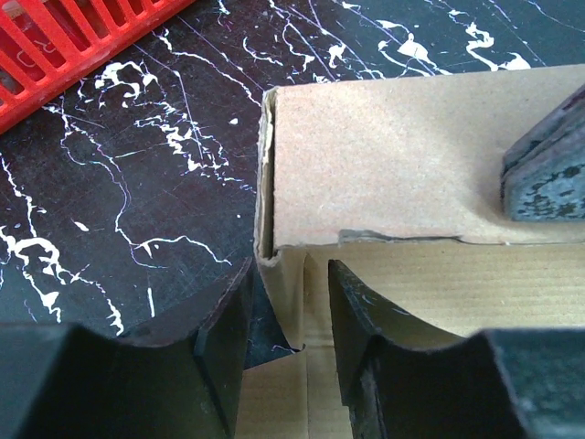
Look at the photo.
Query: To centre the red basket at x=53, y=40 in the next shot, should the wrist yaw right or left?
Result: left
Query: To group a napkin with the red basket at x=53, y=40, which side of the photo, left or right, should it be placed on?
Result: left
